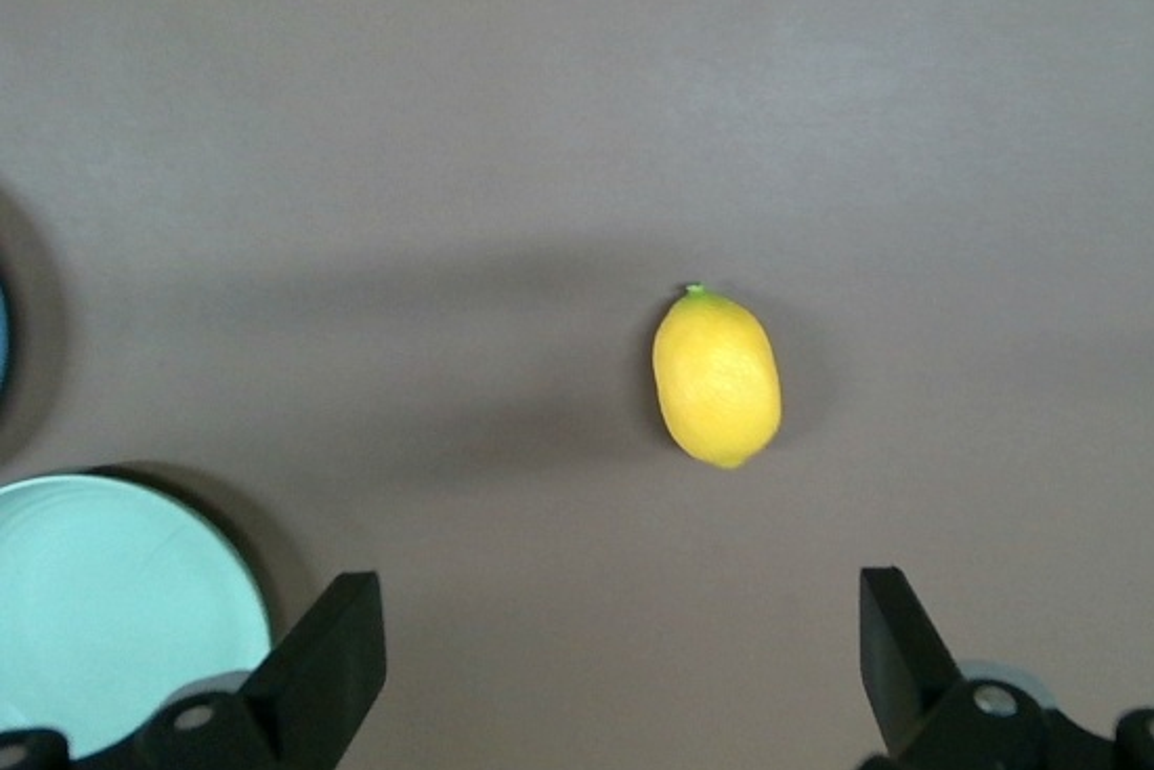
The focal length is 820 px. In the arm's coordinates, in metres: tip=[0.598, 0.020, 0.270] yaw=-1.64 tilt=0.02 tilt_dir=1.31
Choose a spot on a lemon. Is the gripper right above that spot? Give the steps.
Lemon: at (716, 370)
Going straight down, the gripper lands at: (658, 360)
Offset right in the picture ≈ 0.026 m
Offset up in the picture ≈ -0.002 m
Picture right, in the arm's axes = (cos(yaw), sin(yaw)) = (cos(-1.64), sin(-1.64)) = (-0.069, -0.998)
Picture up, in the arm's axes = (-sin(yaw), cos(yaw)) = (0.998, -0.069)
Move = offset right × picture right + offset up × picture up = 0.026 × (-0.069, -0.998) + (-0.002) × (0.998, -0.069) = (-0.004, -0.026) m
Target = tip + move = (0.598, 0.020) + (-0.004, -0.026) = (0.594, -0.006) m
Distance to move = √((-0.004)² + (-0.026)²) = 0.026 m
Lined up (within 0.02 m)? 0.026 ≥ 0.02, so no
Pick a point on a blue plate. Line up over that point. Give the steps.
Blue plate: at (129, 596)
Going straight down, the gripper lands at: (658, 360)
Offset right in the picture ≈ -0.297 m
Offset up in the picture ≈ -0.140 m
Picture right, in the arm's axes = (cos(yaw), sin(yaw)) = (cos(-1.64), sin(-1.64)) = (-0.069, -0.998)
Picture up, in the arm's axes = (-sin(yaw), cos(yaw)) = (0.998, -0.069)
Move = offset right × picture right + offset up × picture up = -0.297 × (-0.069, -0.998) + (-0.140) × (0.998, -0.069) = (-0.119, 0.306) m
Target = tip + move = (0.598, 0.020) + (-0.119, 0.306) = (0.479, 0.326) m
Distance to move = √((-0.119)² + 0.306²) = 0.328 m
Lined up to begin with (within 0.02 m)? 0.328 ≥ 0.02, so no
